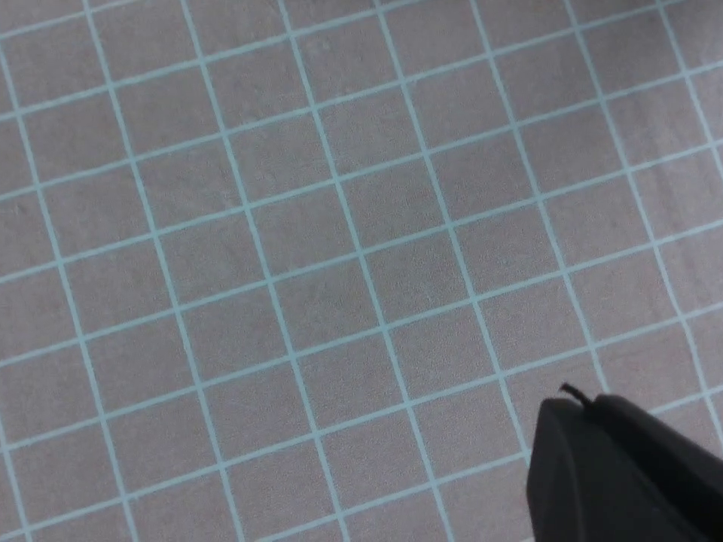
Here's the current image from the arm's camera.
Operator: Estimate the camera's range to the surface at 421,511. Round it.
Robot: 34 cm.
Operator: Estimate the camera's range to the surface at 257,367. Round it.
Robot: 34 cm.
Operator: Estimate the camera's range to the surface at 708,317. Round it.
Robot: 37 cm.
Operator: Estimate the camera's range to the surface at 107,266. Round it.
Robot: 34 cm.
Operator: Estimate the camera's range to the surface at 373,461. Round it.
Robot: 34 cm.
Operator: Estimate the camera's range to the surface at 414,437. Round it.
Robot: 34 cm.
